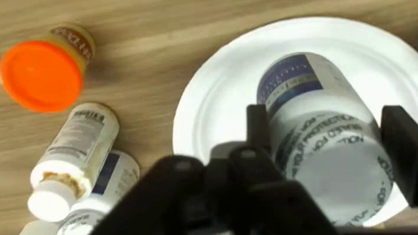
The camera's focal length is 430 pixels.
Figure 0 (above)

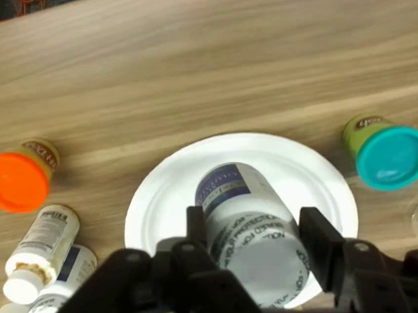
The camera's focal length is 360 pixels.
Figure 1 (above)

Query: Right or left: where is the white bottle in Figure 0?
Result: left
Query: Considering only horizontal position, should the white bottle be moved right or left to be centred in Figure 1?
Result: right
